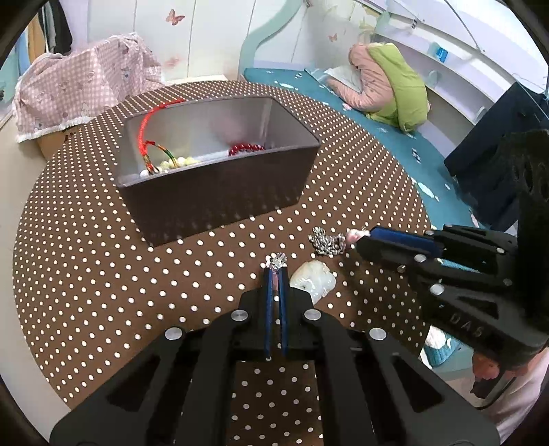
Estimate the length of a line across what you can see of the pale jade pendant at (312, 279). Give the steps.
Real size ≈ 2.9 cm
Endpoints: (299, 266), (327, 294)
Size in pixels = sqrt((327 - 299)^2 + (294 - 266)^2) = 40 px
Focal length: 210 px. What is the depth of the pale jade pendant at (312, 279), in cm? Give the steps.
Distance = focal length * real size / size in pixels = 210 * 2.9 / 40 = 15.2 cm
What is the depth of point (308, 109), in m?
0.334
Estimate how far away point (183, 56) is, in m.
1.002
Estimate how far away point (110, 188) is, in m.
0.166
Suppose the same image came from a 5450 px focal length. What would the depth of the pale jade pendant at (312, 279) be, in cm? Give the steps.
Distance = focal length * real size / size in pixels = 5450 * 2.9 / 40 = 395.1 cm
